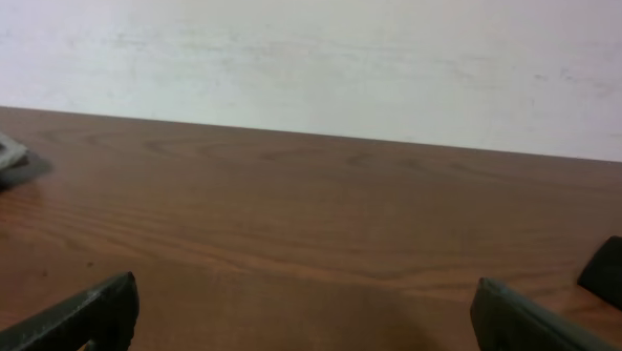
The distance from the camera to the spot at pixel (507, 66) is 53.0 cm.
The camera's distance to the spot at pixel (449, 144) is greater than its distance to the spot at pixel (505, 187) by 11.1 cm.
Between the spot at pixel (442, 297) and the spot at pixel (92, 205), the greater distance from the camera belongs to the spot at pixel (92, 205).
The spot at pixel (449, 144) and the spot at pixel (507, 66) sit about 14.8 cm from each other.
